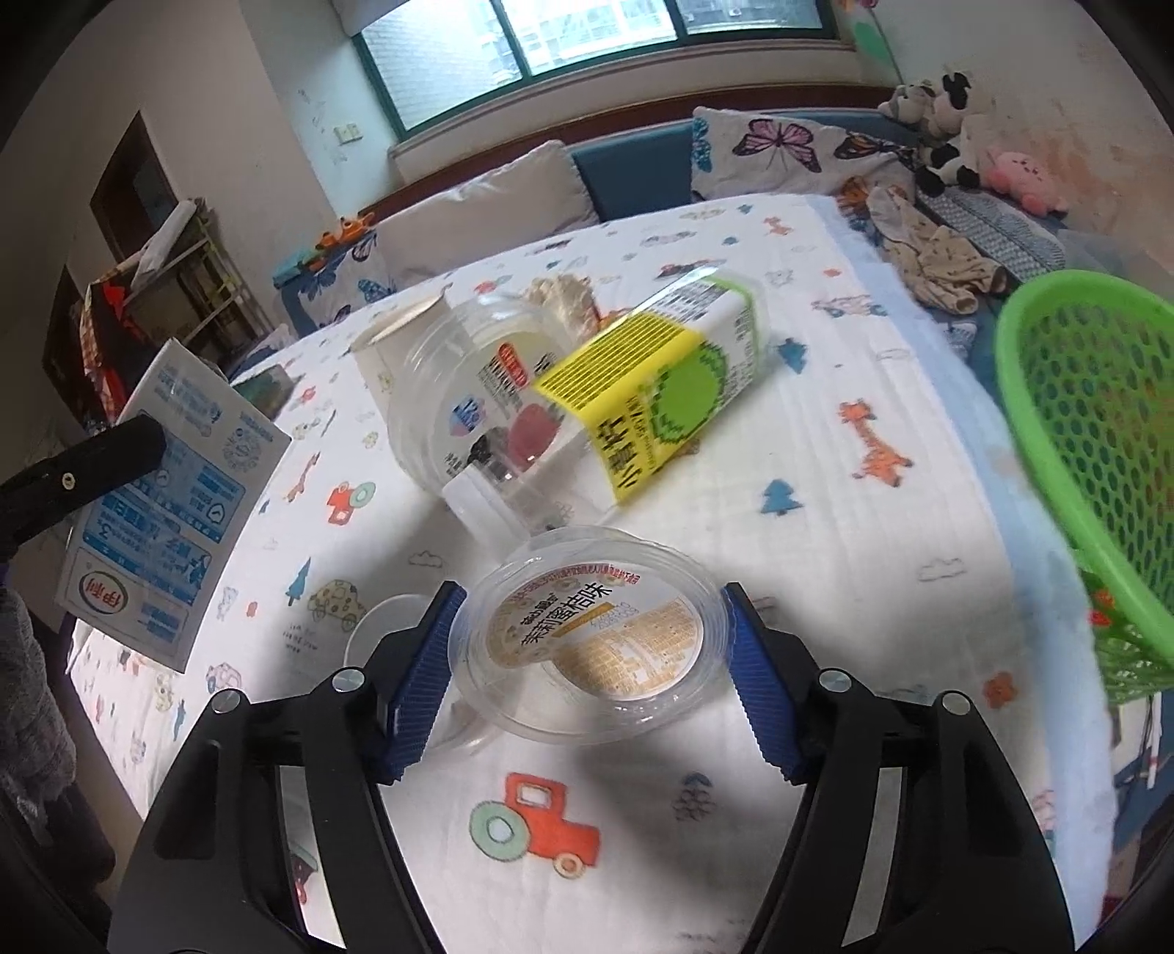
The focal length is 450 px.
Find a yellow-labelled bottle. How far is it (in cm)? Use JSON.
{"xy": [661, 397], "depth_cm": 16.9}
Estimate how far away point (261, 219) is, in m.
1.223
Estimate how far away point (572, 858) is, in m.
0.100
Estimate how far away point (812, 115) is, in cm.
79.8
